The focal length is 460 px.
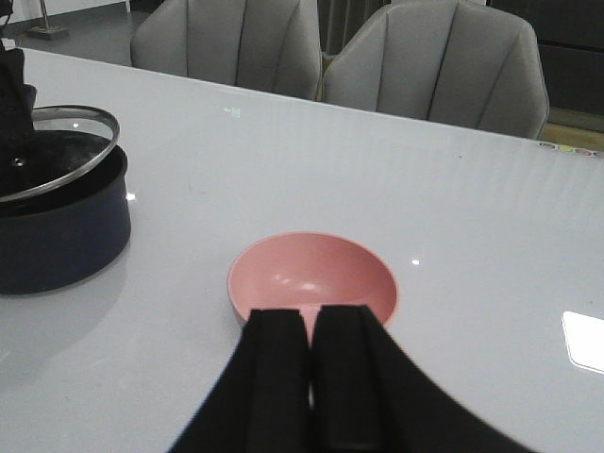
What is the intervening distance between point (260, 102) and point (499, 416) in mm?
671

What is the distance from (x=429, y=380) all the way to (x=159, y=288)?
0.38 metres

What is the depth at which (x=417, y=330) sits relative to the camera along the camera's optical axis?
411 millimetres

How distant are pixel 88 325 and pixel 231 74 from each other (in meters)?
0.94

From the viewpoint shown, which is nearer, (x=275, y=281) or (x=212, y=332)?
(x=212, y=332)

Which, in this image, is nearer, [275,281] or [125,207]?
[275,281]

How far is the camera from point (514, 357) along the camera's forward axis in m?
0.40

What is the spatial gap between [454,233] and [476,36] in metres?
0.67

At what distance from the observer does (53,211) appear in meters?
0.37

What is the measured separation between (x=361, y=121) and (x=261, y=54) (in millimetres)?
457

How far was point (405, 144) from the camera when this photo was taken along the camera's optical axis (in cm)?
74.9

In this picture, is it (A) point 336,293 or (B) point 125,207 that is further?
(B) point 125,207

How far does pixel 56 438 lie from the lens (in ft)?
1.01

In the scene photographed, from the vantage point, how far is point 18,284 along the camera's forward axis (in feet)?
1.30

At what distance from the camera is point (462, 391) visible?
1.190 feet

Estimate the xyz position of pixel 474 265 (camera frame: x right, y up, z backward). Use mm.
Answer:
(186, -53, -497)

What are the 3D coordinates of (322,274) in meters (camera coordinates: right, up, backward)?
(0.021, -0.053, -0.425)

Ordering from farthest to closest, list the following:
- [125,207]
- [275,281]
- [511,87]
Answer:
[511,87] → [125,207] → [275,281]

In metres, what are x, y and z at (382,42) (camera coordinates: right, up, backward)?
(0.192, 0.397, -1.073)

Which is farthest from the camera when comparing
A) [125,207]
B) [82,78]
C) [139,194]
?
[82,78]

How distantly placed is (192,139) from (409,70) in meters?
0.60

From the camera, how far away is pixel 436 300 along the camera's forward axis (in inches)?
17.58

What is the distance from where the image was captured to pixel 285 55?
111.2 cm
